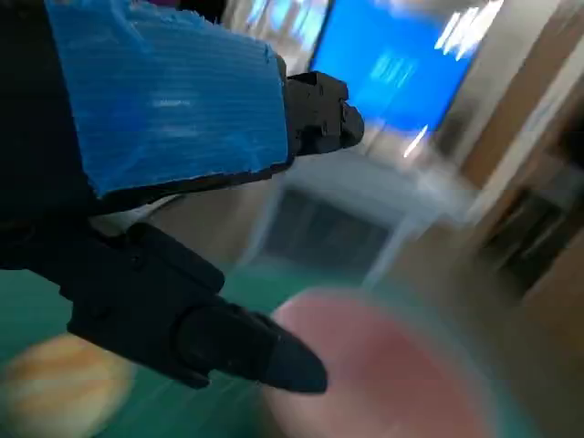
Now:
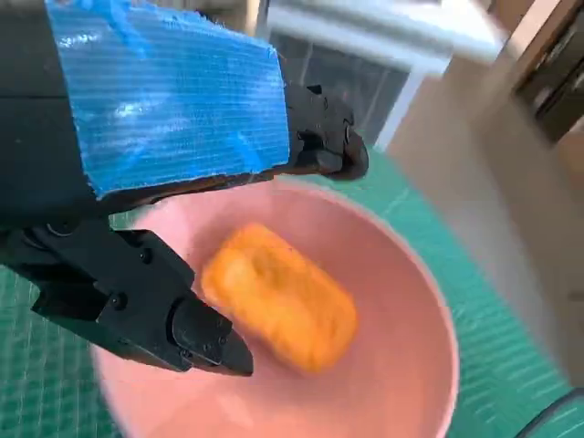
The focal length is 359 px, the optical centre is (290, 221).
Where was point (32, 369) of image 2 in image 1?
[173, 406]
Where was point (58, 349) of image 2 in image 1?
[188, 395]
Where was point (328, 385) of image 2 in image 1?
out of view
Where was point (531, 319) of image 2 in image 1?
out of view
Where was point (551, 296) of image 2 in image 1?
out of view
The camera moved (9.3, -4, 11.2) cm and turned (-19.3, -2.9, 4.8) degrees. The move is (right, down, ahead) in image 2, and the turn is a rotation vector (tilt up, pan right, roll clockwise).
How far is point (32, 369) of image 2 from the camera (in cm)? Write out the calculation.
Same point in image 1: (173, 406)
Lens distortion: small
Without the rotation = (173, 406) rotated by (19.3, 2.9, -4.8) degrees = (213, 277)
Shift in x = 213 - 32 = 181 px
Pixels from centre = 213 - 290 = -77 px
Depth = (focal length · move right - pixels from centre · move ahead) / shift = (359 · 9.3 - (-77) · 11.2) / 181 = (3338.7 - (-862.4)) / 181 = 4201.1 / 181 = 23.2 cm
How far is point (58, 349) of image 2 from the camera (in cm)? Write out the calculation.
Same point in image 1: (188, 395)
Lens distortion: small
Without the rotation = (188, 395) rotated by (19.3, 2.9, -4.8) degrees = (225, 267)
Shift in x = 225 - 58 = 167 px
Pixels from centre = 225 - 290 = -65 px
Depth = (focal length · move right - pixels from centre · move ahead) / shift = (359 · 9.3 - (-65) · 11.2) / 167 = (3338.7 - (-728)) / 167 = 4066.7 / 167 = 24.4 cm
